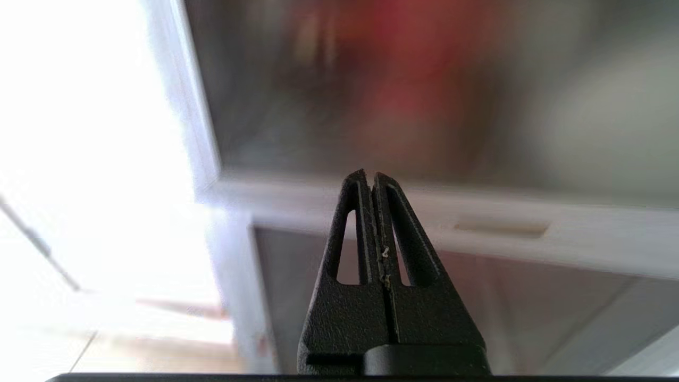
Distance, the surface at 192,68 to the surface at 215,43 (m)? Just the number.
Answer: 0.028
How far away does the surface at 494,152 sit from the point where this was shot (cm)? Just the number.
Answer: 30.6
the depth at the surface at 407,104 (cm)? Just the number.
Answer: 27.2
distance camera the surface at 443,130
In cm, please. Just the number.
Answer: 29.1
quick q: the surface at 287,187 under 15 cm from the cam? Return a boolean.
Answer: false
